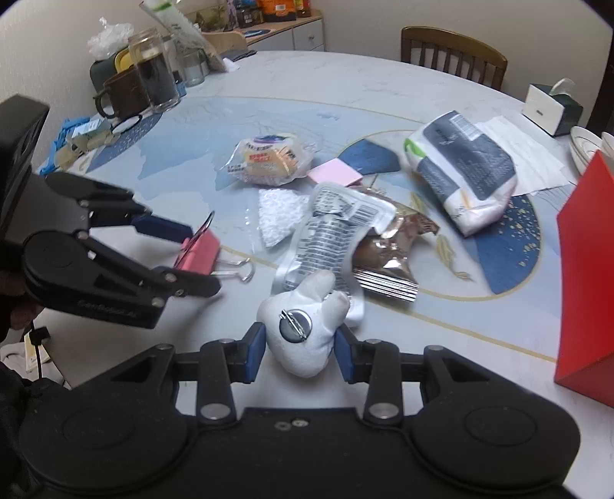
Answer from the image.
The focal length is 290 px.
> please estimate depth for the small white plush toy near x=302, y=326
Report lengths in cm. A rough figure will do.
About 13 centimetres
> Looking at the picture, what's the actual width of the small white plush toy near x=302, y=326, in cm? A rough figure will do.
About 5 centimetres
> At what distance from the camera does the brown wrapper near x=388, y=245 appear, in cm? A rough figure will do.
About 19 centimetres
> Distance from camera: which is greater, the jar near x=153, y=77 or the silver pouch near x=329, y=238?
The jar
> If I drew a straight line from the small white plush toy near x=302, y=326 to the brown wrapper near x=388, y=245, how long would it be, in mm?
About 92 millimetres
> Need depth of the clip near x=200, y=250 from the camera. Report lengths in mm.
About 212 millimetres
